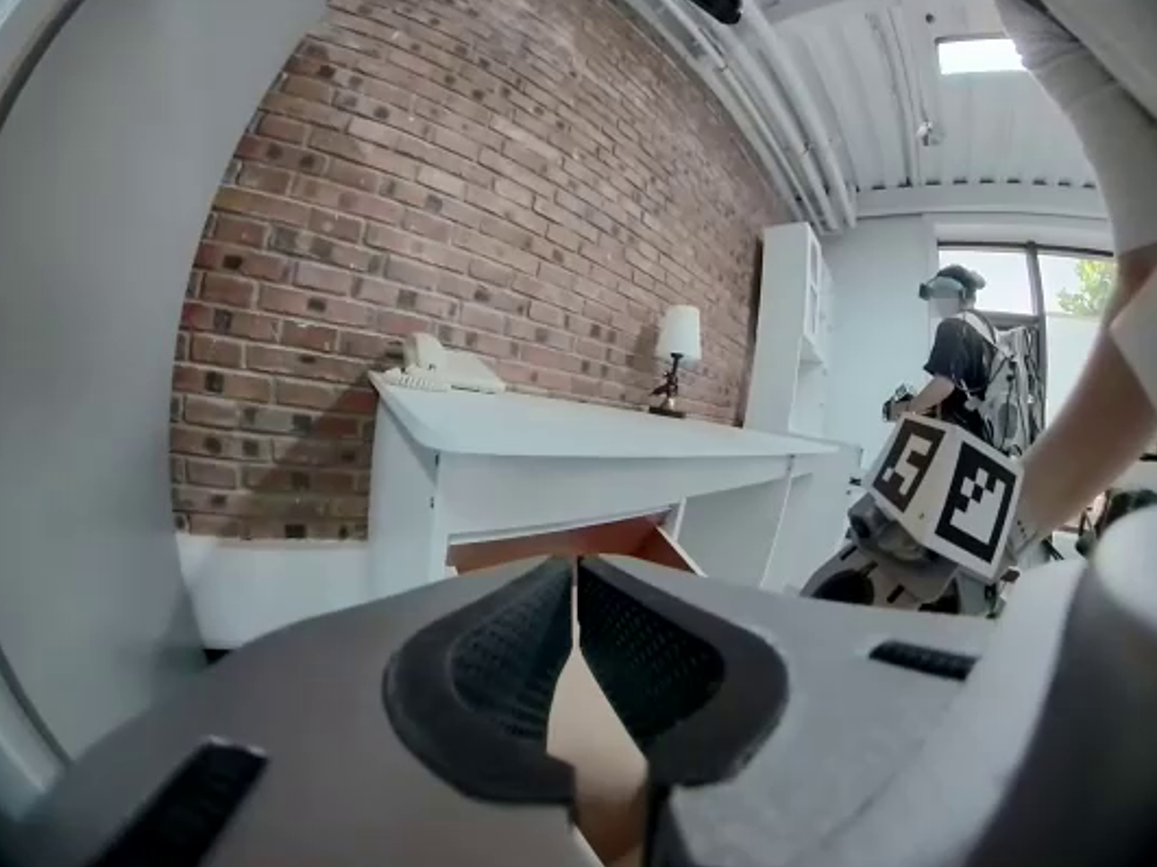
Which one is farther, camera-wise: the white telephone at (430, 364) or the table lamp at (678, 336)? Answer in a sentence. The more distant is the table lamp.
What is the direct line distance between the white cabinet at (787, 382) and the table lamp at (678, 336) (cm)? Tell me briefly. About 89.3 centimeters.
